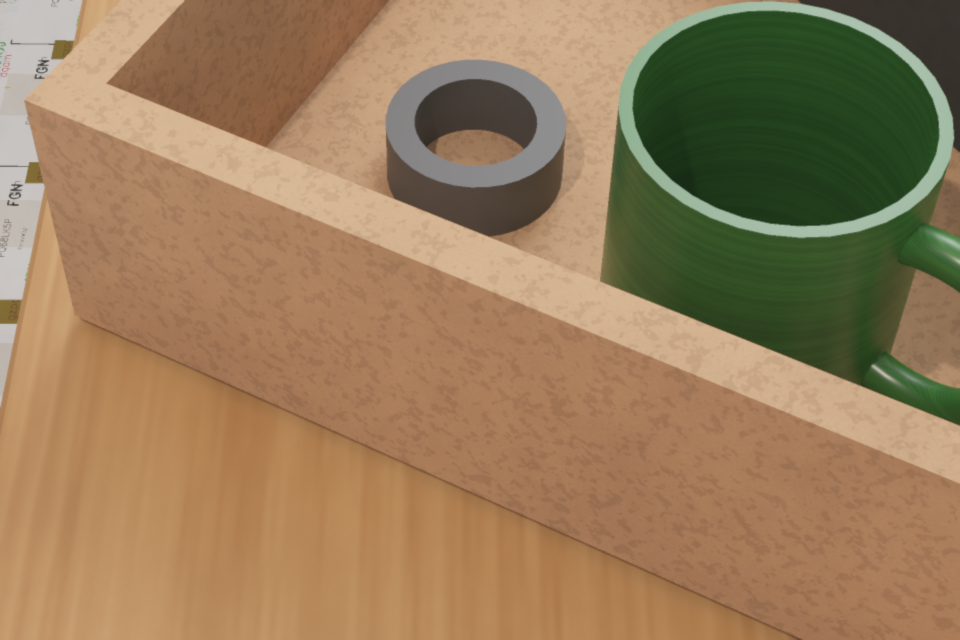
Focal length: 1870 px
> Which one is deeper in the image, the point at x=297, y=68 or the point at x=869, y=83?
The point at x=297, y=68
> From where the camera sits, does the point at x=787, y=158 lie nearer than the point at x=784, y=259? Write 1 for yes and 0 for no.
0
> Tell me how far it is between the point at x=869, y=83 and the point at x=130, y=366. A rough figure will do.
0.19 m
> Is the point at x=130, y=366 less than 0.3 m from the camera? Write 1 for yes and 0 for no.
0
